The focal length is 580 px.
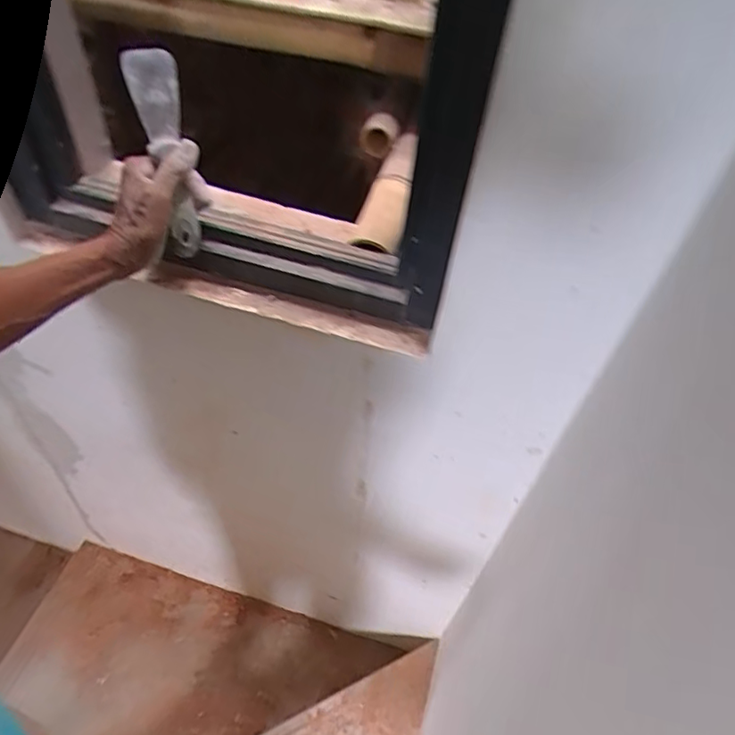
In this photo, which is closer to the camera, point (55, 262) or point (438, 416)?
point (55, 262)

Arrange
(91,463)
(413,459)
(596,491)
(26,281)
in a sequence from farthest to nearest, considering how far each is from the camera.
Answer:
1. (91,463)
2. (413,459)
3. (596,491)
4. (26,281)

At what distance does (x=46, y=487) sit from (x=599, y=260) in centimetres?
118.2

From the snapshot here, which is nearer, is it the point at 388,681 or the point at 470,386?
the point at 470,386

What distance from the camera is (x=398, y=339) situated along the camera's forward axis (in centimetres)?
63.4

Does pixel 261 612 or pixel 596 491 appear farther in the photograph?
pixel 261 612

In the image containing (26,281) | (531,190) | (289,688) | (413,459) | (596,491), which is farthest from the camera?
(289,688)

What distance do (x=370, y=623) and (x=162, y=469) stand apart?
597mm

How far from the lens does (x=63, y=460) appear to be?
1.094 m

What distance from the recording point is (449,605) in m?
1.063

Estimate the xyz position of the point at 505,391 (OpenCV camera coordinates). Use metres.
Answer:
(0.151, 0.026, 0.631)

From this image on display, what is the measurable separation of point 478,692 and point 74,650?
1010mm

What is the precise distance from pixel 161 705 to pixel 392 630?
523mm

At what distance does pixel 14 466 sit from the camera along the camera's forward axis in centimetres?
116.4

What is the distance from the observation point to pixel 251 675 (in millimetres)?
1277

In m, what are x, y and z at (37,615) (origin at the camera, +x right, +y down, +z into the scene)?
(-0.743, 0.558, 1.299)

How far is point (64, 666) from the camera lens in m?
1.265

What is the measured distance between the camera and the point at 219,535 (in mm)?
1142

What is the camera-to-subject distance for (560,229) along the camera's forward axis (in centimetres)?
45.0

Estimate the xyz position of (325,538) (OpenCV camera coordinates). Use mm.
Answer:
(-76, 305, 1030)

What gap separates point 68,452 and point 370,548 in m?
0.581

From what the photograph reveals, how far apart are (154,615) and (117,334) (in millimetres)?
870

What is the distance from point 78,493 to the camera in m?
1.193
